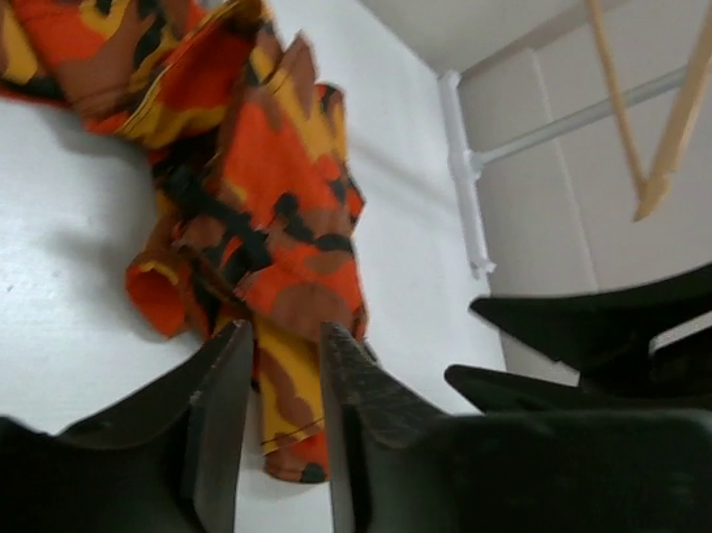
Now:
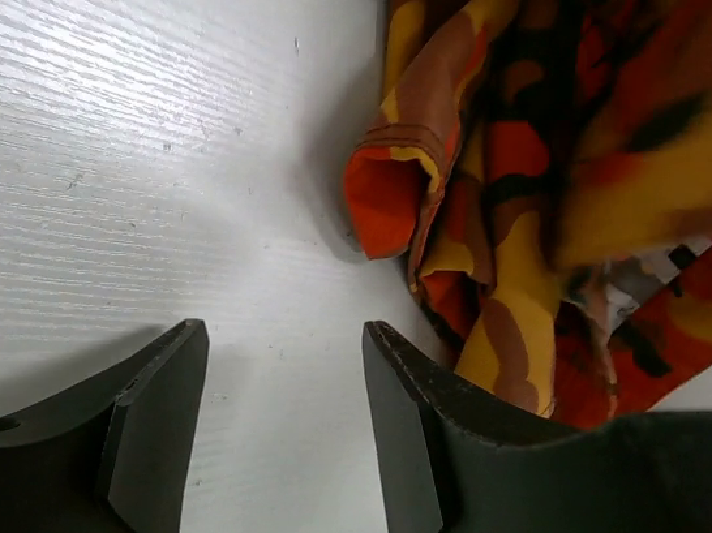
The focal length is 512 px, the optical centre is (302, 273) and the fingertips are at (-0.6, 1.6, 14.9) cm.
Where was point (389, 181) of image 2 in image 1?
[155, 285]
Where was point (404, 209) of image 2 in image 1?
[173, 299]
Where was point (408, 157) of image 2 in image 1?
[149, 268]
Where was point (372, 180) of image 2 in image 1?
[146, 286]
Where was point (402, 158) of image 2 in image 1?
[146, 269]
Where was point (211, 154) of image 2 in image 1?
[40, 289]
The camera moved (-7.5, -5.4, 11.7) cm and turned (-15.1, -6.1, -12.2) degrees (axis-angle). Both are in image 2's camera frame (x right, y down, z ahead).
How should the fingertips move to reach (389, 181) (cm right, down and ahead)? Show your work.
In image 1: (155, 285)
Lens distortion: small
Corrected for the turn = (155, 285) rotated by (15.1, 6.1, 12.2) degrees = (223, 124)
Shift in x = 223 − 389 = -166 px
Pixels from centre = 223 − 302 = -79 px
Depth = (focal length × move right − pixels from centre × move ahead) / shift = (512 × (-7.5) − (-79) × 11.7) / (-166) = (-3840 − (-924.3)) / (-166) = -2915.7 / (-166) = 17.6 cm
Right of the camera = (x − centre x) × depth / focal length = (389 − 302) × 17.6 / 512 = 3.0 cm
Down from the camera = (y − centre y) × depth / focal length = (181 − 273) × 17.6 / 512 = -3.2 cm
Offset = (right, down, depth) − fingertips = (3.0, -3.2, 17.6) − (-0.6, 1.6, 14.9) = (3.6, -4.8, 2.7) cm
Between the fingers? no
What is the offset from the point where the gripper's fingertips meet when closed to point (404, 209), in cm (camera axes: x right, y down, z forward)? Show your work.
In image 1: (173, 299)
Lens distortion: small
Corrected for the turn = (173, 299) rotated by (15.1, 6.1, 12.2) degrees = (239, 142)
Shift in x = 239 − 404 = -165 px
Pixels from centre = 239 − 302 = -63 px
Depth = (focal length × move right − pixels from centre × move ahead) / shift = (512 × (-7.5) − (-63) × 11.7) / (-165) = (-3840 − (-737.1)) / (-165) = -3102.9 / (-165) = 18.8 cm
Right of the camera = (x − centre x) × depth / focal length = (404 − 302) × 18.8 / 512 = 3.7 cm
Down from the camera = (y − centre y) × depth / focal length = (209 − 273) × 18.8 / 512 = -2.4 cm
Offset = (right, down, depth) − fingertips = (3.7, -2.4, 18.8) − (-0.6, 1.6, 14.9) = (4.3, -4.0, 3.9) cm
Between the fingers? no
